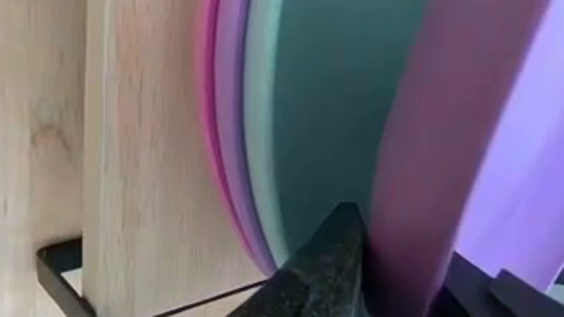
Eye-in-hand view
Q1. How much greater is the camera distance to pixel (60, 91) than to pixel (175, 120), in centimeters?
A1. 2.6 cm

Q2. Estimate the distance from the camera to pixel (480, 282). (in centimeters)
A2. 7.1 cm

Q3. Range to pixel (39, 311), in centimeters?
A3. 18.4 cm

Q4. Depth estimate for pixel (155, 46), please. (in centimeters)
A4. 12.8 cm

Q5. Range to pixel (117, 314), in centimeters?
A5. 14.8 cm

Q6. Checking: how far is pixel (91, 269) from my camera right now, in centimeters?
A6. 14.5 cm

Q7. Pixel (175, 120) to pixel (480, 282), how far, in centimeters?
A7. 9.0 cm

